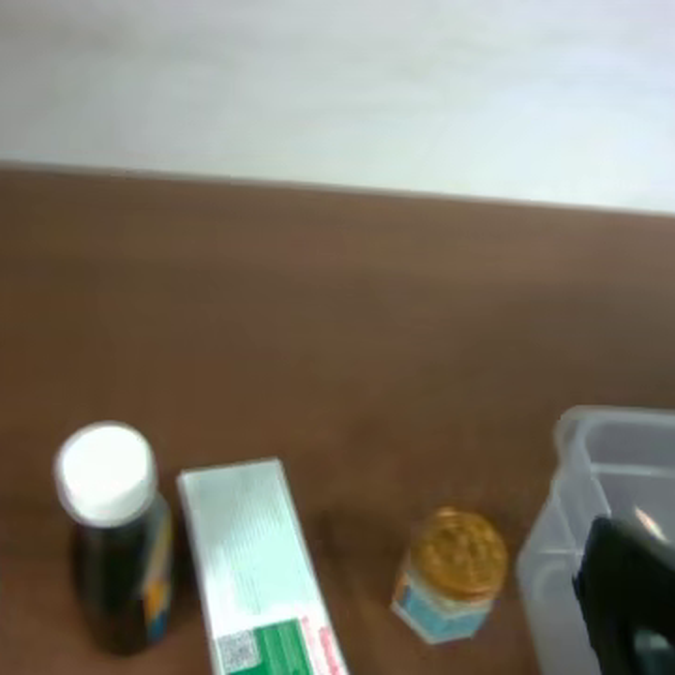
Q: Check the distance from my fingertips to the small gold-lidded jar. Use metres.
A: The Euclidean distance from the gripper fingertips to the small gold-lidded jar is 0.185 m.
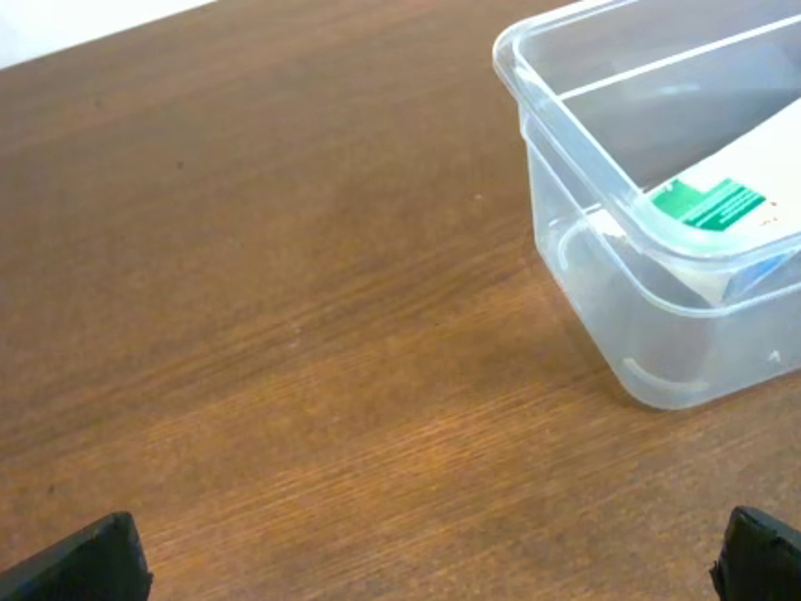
Q: Check the distance from my fingertips to the box at 645,79. Use metres.
A: The Euclidean distance from the gripper fingertips to the box at 645,79 is 0.222 m.
